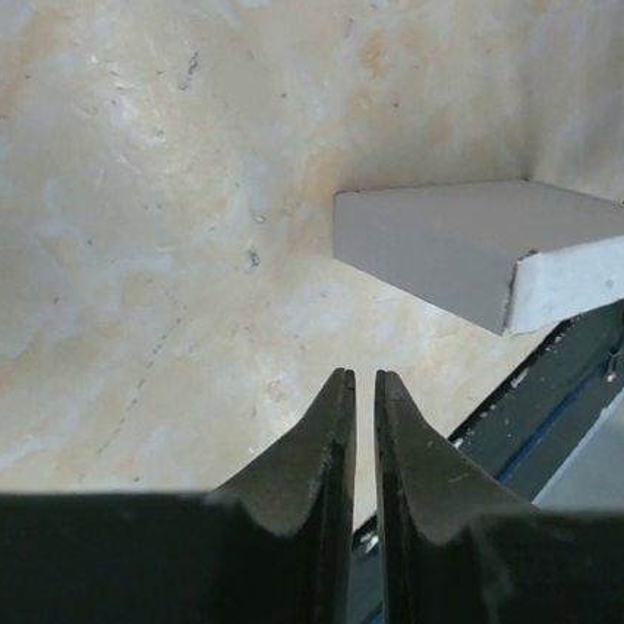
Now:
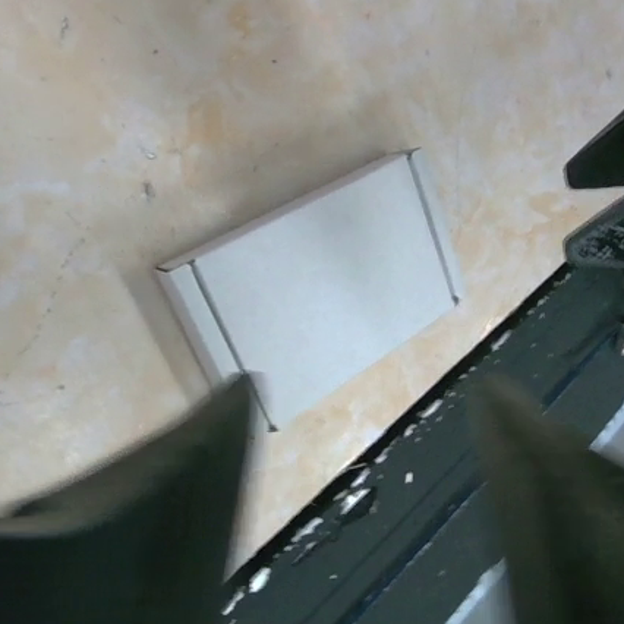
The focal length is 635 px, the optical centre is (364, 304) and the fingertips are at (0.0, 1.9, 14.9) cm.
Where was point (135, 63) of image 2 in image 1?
[260, 110]
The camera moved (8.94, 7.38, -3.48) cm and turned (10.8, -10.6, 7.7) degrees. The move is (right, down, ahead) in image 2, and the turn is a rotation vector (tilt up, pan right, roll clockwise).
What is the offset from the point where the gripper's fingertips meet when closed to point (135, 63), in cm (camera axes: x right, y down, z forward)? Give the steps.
Match in image 1: (260, 110)
Lens distortion: small
With the camera's turn undone = (260, 110) rotated by (-10.8, 10.6, -7.7) degrees = (364, 244)
Disparity in x = 364 - 135 = 229 px
Pixels from centre = 364 - 364 = 0 px
Depth = (focal length * move right - pixels from centre * move ahead) / disparity = (635 * 8.94 - 0 * (-3.48)) / 229 = (5676.9 - 0) / 229 = 5676.9 / 229 = 24.8 cm
Right of the camera = (x - centre x) * depth / focal length = (135 - 364) * 24.8 / 635 = -8.9 cm
Down from the camera = (y - centre y) * depth / focal length = (63 - 304) * 24.8 / 635 = -9.4 cm
Offset = (right, down, depth) - fingertips = (-8.9, -9.4, 24.8) - (0.0, 1.9, 14.9) = (-8.9, -11.3, 9.9) cm
Between the fingers? no
